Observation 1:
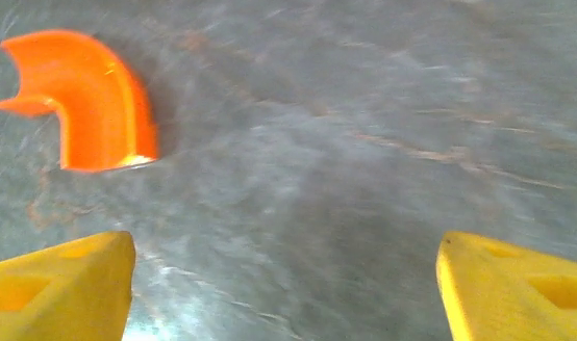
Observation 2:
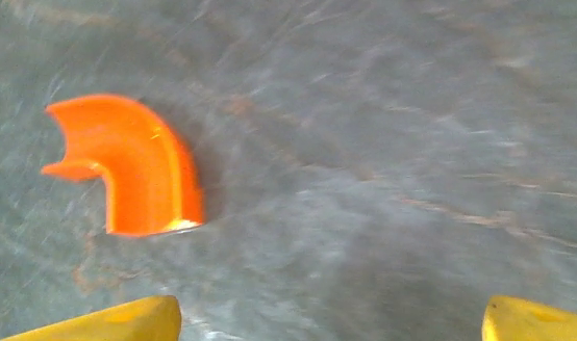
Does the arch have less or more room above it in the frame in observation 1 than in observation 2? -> less
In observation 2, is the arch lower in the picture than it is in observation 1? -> yes
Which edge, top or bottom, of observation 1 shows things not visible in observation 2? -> bottom
